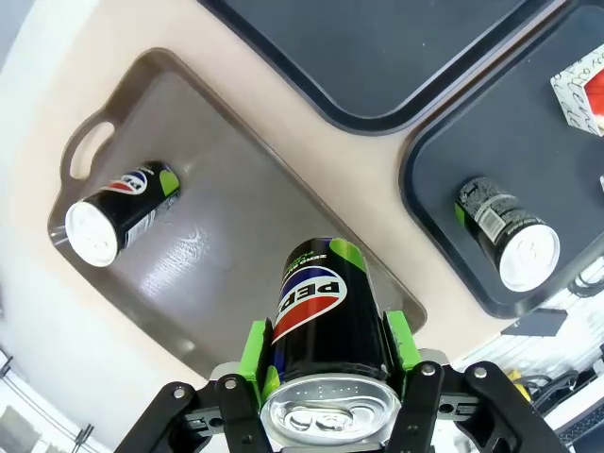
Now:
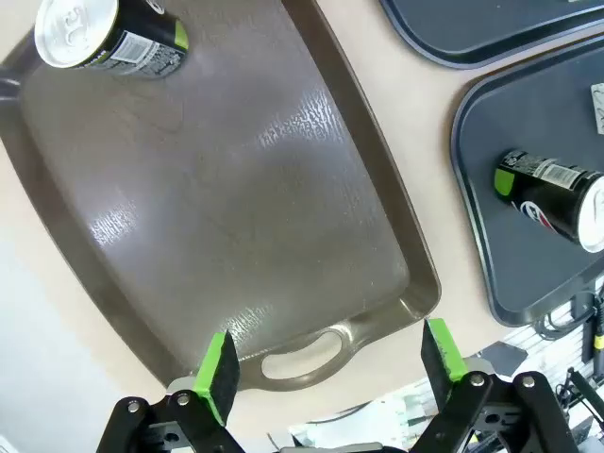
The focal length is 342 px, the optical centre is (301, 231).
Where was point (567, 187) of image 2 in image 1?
[493, 240]
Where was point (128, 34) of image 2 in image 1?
[129, 231]
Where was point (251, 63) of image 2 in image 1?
[227, 180]
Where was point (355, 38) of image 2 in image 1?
[298, 135]
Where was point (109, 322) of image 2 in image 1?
[191, 368]
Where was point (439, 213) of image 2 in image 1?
[413, 248]
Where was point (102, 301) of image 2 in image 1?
[182, 355]
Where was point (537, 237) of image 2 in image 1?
hidden
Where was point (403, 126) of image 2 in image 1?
[361, 193]
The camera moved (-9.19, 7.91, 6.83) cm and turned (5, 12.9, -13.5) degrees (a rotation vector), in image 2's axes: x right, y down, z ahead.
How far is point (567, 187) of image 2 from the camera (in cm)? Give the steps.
Same point in image 1: (493, 240)
Lens distortion: too large to triangulate
Depth ~ 17.1 cm
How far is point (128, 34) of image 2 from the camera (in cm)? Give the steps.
Same point in image 1: (129, 231)
Lens distortion: too large to triangulate
Depth ~ 13.3 cm
